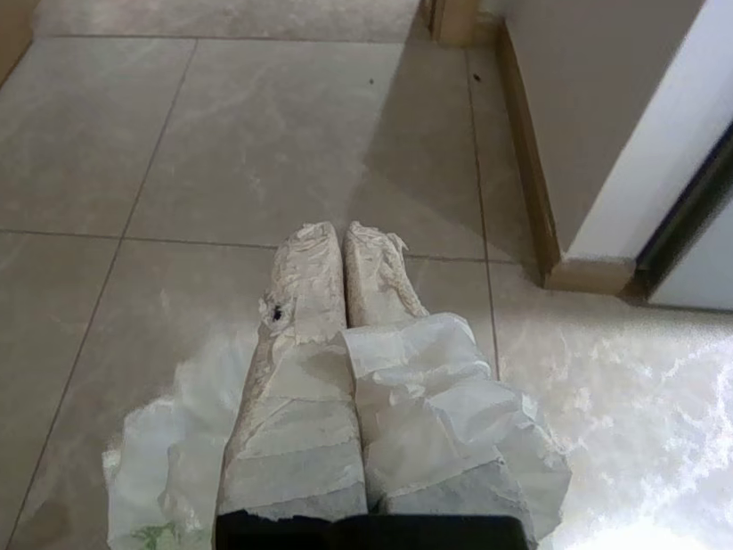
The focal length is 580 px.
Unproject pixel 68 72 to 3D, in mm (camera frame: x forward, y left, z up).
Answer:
(1203, 662, 451)

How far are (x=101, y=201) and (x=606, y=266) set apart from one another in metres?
0.832

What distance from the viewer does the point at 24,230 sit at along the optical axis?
0.932 meters

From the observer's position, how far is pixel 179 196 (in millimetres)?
998

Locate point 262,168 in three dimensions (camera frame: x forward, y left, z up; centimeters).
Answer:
(105.3, 19.5, 19.7)

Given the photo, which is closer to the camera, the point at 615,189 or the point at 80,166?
the point at 615,189

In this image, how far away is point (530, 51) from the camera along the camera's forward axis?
1.094m

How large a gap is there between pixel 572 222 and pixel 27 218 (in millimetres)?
890

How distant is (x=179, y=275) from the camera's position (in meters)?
0.899

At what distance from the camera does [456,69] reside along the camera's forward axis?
49.74 inches

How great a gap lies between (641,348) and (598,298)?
9.4 centimetres

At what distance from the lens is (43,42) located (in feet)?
4.168

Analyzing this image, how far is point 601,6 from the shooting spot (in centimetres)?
80.3

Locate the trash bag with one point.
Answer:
[447, 398]

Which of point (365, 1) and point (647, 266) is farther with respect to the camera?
point (365, 1)

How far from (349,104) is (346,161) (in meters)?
0.167

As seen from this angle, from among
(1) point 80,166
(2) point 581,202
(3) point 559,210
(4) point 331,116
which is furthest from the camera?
(4) point 331,116

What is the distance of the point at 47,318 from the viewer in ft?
2.734
